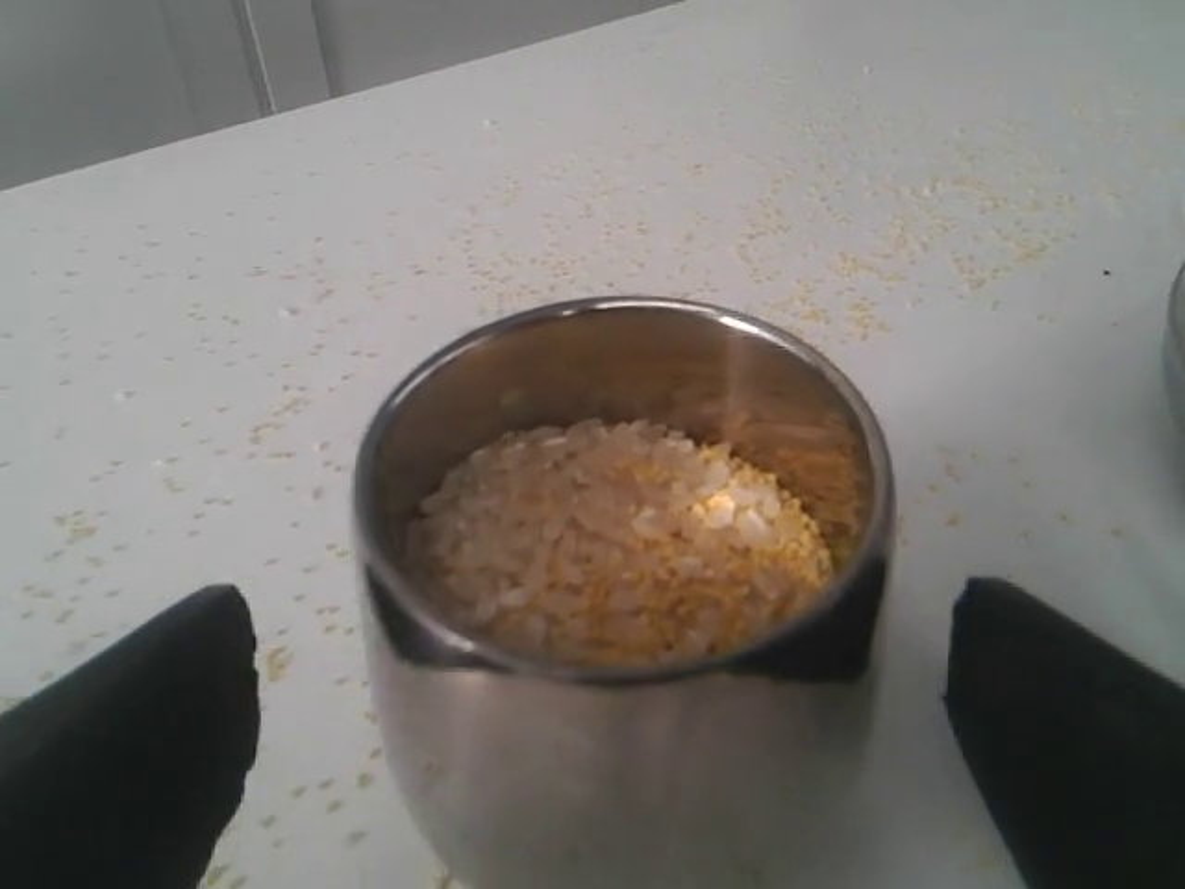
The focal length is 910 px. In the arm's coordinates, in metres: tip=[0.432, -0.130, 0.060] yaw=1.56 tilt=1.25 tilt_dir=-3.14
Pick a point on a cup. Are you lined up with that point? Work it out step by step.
Cup: at (632, 760)
Going straight down, the gripper lands at: (603, 649)
Offset right in the image ≈ 0.003 m
Offset up in the image ≈ -0.021 m
Image right, in the arm's axes = (cos(yaw), sin(yaw)) = (cos(1.56), sin(1.56)) = (0.011, 1.000)
Image up, in the arm's axes = (-sin(yaw), cos(yaw)) = (-1.000, 0.011)
Move = offset right × image right + offset up × image up = 0.003 × (0.011, 1.000) + (-0.021) × (-1.000, 0.011) = (0.021, 0.003) m
Goal = tip + move = (0.432, -0.130) + (0.021, 0.003) = (0.453, -0.127) m
Distance to move = √(0.021² + 0.003²) = 0.021 m
Lined up (within 0.02 m)? 0.021 ≥ 0.02, so no
